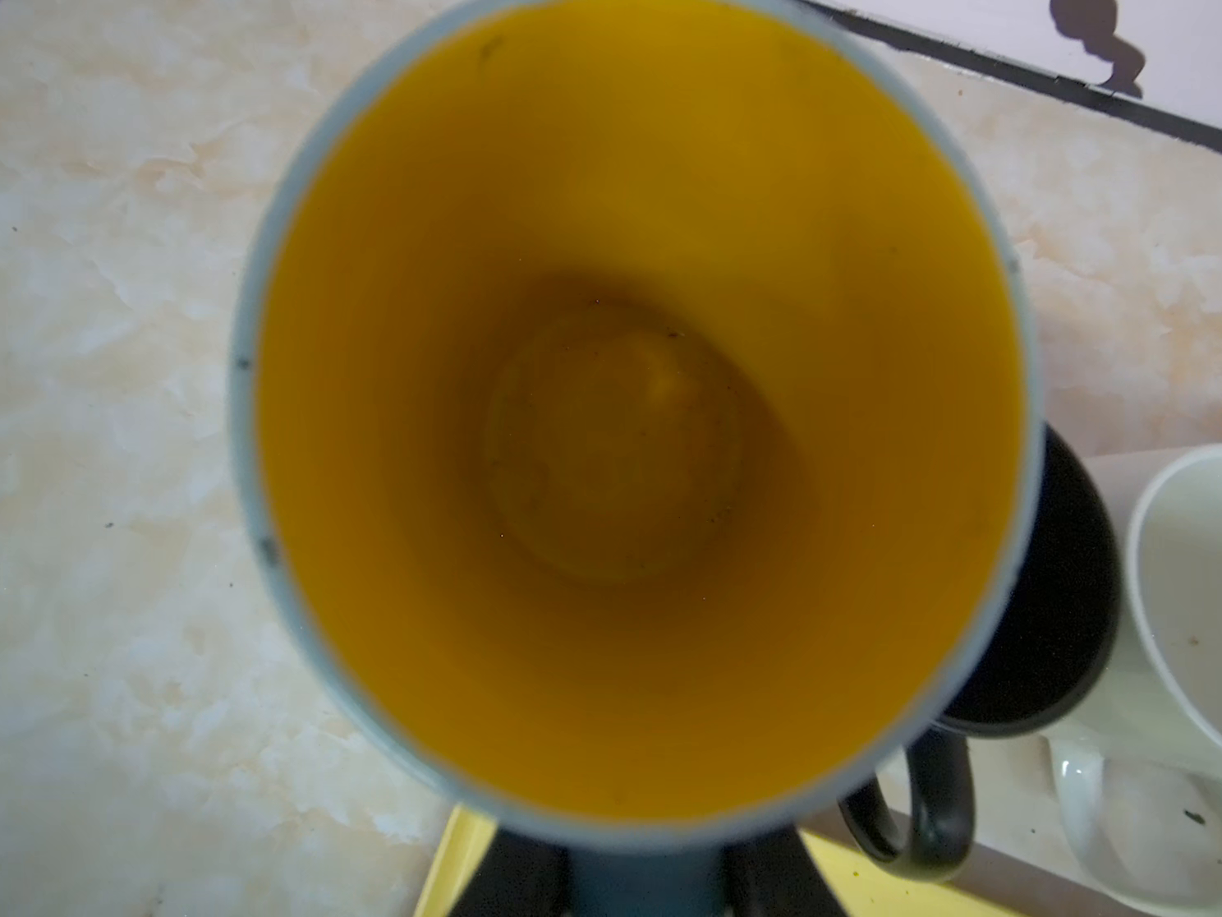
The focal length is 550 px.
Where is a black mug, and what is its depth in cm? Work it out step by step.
Location: (1035, 675)
Edge pixels: (895, 874), (1101, 500)
Size in the image = sqrt((1101 - 895)**2 + (874 - 500)**2) = 427 px
Real size ~ 10.7 cm
Distance = focal length * real size / size in the image = 550 * 10.7 / 427 = 13.8 cm
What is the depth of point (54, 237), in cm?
25.6
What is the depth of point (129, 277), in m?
0.252
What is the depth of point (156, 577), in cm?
21.7
